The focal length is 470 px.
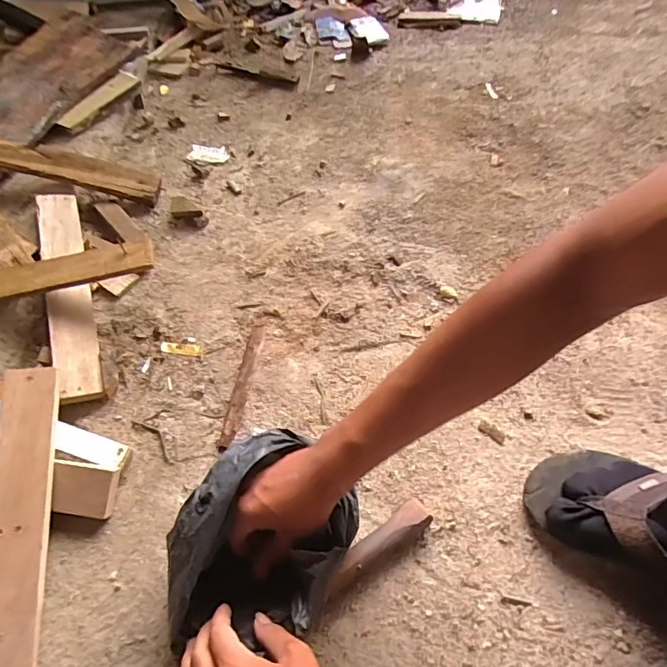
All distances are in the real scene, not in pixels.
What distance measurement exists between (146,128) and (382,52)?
1.703ft

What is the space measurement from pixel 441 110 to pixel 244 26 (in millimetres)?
520

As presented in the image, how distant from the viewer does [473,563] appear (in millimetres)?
480

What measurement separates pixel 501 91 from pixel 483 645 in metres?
0.930

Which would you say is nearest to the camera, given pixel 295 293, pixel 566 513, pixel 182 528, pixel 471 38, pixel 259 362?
pixel 182 528

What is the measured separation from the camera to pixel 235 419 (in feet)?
1.857

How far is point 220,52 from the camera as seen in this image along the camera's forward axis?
101.0 cm

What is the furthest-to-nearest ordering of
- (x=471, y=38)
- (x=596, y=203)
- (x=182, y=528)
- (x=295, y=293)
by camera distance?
(x=471, y=38) > (x=596, y=203) > (x=295, y=293) > (x=182, y=528)

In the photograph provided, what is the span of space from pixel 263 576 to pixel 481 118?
0.843 metres

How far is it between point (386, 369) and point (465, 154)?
456mm

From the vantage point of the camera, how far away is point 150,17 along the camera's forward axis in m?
1.073

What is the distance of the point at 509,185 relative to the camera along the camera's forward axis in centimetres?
78.7

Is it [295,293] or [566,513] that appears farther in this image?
[295,293]

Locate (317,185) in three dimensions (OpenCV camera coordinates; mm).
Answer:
(-28, -249, 798)

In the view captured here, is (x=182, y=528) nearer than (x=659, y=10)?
Yes

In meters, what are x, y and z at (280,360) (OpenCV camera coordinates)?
(-0.069, 0.035, 0.616)

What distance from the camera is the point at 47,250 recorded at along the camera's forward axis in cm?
66.9

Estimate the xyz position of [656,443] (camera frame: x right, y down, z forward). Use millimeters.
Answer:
(373, 127, 548)

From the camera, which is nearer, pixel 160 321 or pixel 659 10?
pixel 160 321

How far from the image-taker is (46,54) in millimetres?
856

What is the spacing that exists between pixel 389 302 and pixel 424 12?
2.641 ft

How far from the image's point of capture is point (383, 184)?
2.594ft

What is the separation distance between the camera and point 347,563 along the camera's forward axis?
17.96 inches
